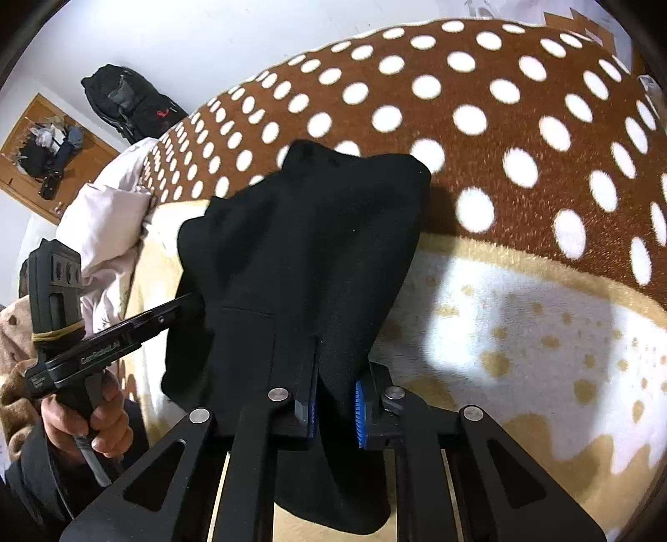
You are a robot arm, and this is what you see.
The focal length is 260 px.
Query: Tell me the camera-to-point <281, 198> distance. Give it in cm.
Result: Close to 16.9 centimeters.
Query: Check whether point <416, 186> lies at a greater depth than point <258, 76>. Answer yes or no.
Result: No.
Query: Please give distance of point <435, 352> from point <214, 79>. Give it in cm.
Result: Best guess: 147.6 centimeters.
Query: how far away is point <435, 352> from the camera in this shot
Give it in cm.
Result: Maybe 12.4 centimeters.
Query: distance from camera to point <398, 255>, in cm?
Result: Approximately 11.4 centimeters.
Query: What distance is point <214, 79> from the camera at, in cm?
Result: I'd say 90.9 centimeters.
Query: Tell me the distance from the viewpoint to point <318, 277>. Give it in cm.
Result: Roughly 14.2 centimeters from the viewpoint.
